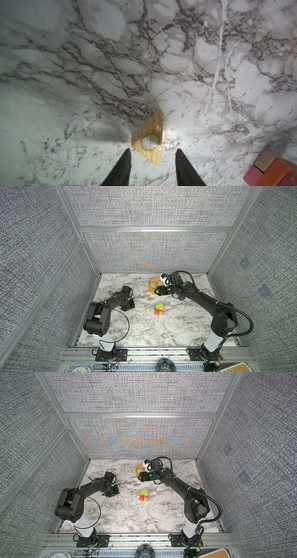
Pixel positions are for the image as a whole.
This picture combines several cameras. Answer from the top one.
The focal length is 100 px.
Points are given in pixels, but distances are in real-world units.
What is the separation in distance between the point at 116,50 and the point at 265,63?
16.1 cm

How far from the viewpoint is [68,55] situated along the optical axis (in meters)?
0.074

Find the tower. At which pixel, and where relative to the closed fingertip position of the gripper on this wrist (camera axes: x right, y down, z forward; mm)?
[273, 170], offset (182, 55, 61)

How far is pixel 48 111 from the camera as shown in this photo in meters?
0.082

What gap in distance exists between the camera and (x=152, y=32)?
82 mm

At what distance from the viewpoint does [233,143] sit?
0.147 m

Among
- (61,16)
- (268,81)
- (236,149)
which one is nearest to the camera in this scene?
(61,16)

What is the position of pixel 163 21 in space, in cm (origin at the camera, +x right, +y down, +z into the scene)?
(0.8, -5.5, 8.2)

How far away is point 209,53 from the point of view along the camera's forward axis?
9.9cm

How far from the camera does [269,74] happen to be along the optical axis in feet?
0.408

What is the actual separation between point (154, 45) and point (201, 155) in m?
0.140

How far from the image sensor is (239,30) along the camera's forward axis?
0.099m

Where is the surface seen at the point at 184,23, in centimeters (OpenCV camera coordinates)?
(2.6, -5.5, 8.6)

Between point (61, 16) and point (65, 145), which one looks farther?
point (65, 145)

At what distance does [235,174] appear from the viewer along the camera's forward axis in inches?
6.84

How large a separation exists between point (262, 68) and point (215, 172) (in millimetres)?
147

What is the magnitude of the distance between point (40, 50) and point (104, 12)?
0.161 ft

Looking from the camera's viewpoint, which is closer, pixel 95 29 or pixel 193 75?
pixel 95 29
